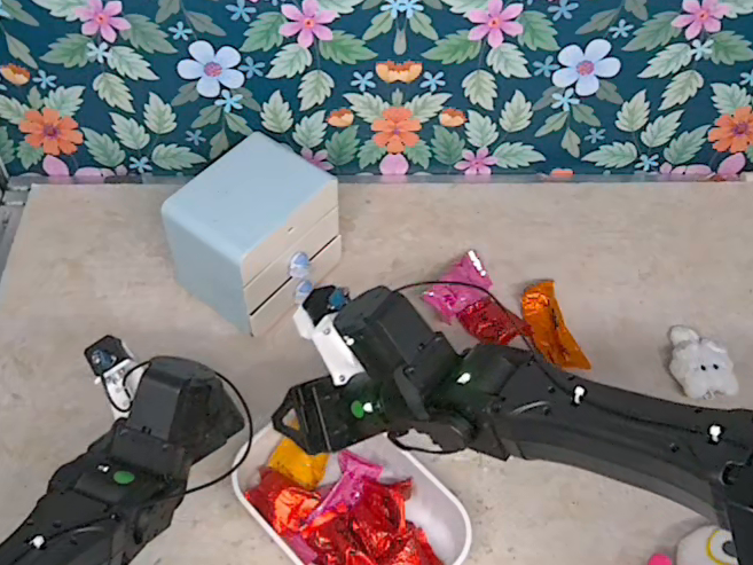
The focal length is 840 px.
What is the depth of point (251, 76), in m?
1.126
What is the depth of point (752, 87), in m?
1.142
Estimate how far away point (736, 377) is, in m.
0.990
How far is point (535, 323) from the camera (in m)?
1.059
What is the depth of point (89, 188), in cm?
122.6
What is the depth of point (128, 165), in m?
1.248
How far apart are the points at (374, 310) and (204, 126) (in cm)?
61.3
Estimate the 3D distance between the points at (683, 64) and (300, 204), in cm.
55.5
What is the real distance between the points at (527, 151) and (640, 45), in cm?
21.7
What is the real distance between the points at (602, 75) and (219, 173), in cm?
53.2
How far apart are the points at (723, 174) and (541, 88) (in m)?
0.330
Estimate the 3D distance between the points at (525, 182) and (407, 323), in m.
0.618
